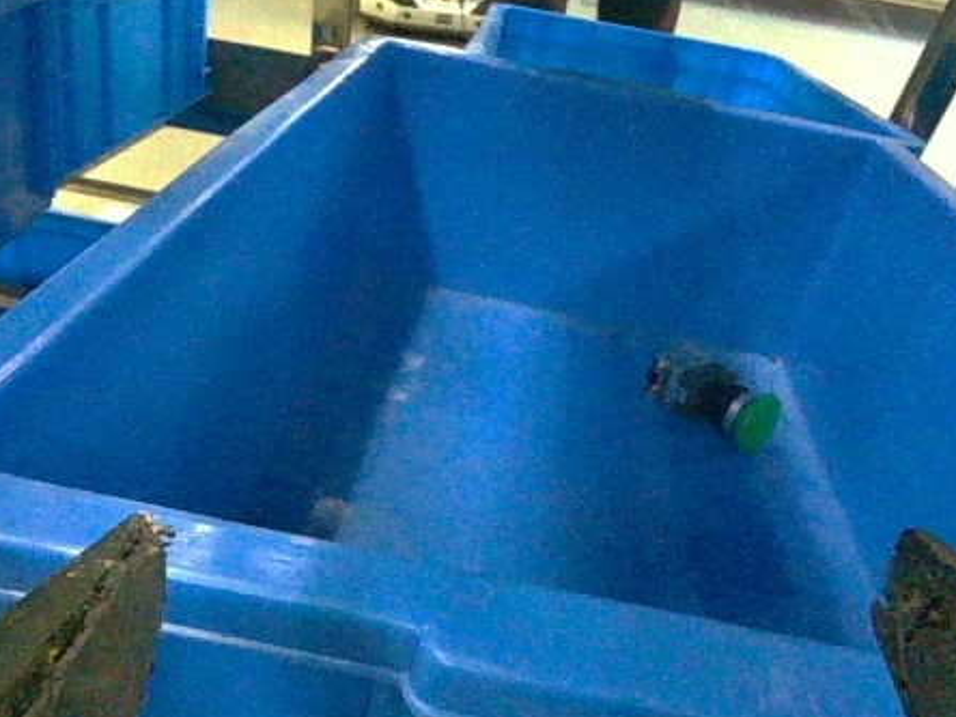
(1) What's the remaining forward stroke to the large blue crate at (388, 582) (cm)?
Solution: About 3.7 cm.
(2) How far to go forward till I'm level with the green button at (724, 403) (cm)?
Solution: Roughly 35.4 cm ahead of the tips.
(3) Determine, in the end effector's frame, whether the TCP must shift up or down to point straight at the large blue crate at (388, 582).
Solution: Go down.
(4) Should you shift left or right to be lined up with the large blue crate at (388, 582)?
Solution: Left, judging by the image.
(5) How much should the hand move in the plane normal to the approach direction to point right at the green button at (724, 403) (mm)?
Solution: Move 152 mm to the right and 213 mm down.
